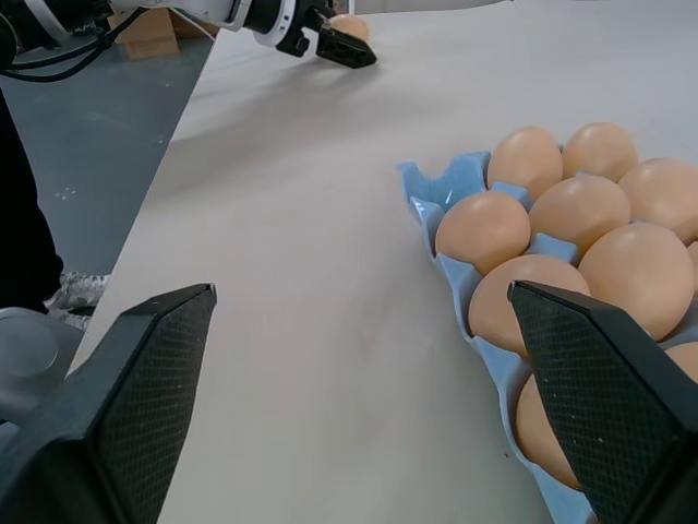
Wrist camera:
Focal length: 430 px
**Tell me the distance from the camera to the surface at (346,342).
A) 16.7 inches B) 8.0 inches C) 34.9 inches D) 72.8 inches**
B

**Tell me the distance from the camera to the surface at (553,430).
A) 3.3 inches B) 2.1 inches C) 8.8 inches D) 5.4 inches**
A

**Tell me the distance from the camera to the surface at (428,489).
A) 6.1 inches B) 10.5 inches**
A

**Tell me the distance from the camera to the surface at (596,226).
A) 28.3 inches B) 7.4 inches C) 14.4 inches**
B

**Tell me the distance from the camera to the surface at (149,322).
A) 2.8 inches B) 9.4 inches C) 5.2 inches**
A

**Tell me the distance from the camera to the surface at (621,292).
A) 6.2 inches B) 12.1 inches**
A

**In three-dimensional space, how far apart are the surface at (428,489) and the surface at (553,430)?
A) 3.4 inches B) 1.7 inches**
A

